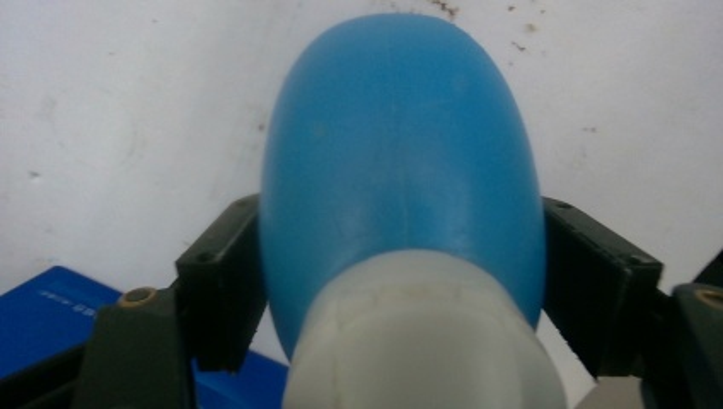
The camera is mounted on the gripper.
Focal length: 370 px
The camera is separated from pixel (53,270) by 25cm.
The depth of pixel (263,377) is 25cm.
As the crow flies, pixel (98,96) to pixel (263,377) is 21cm.
Comparing pixel (52,251) and pixel (543,58), the smaller distance from the camera belongs to pixel (543,58).
The z-distance from the camera to pixel (231,24) is 20cm.
Seen from the camera, pixel (575,164) lies at a depth of 22cm.
The distance between the lens and pixel (98,96) is 22cm.
